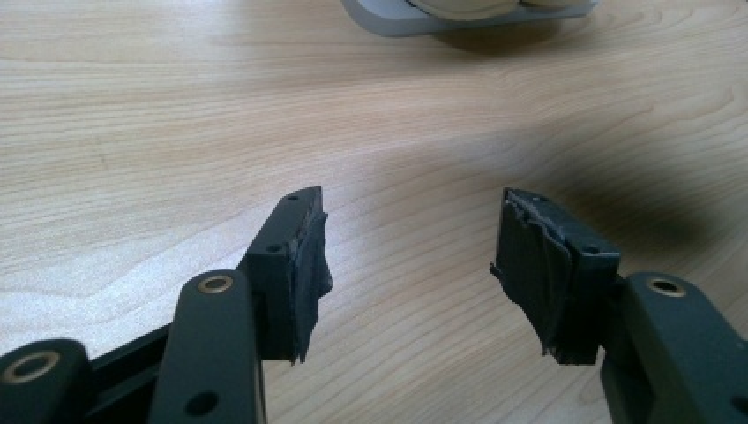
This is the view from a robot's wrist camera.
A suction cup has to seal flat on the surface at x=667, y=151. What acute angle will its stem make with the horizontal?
90 degrees

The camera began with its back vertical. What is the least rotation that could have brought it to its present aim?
59 degrees

